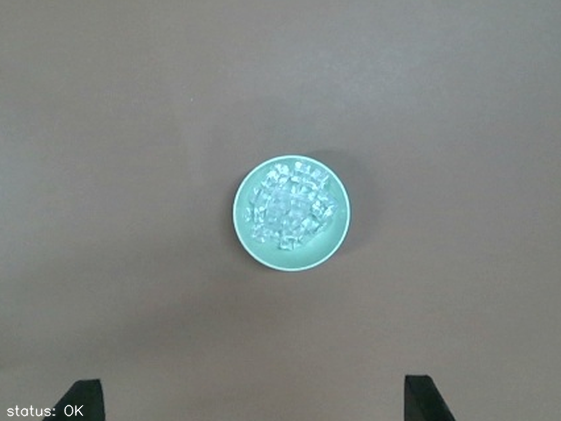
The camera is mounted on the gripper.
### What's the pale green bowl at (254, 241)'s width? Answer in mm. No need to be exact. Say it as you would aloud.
one hundred thirty-eight millimetres

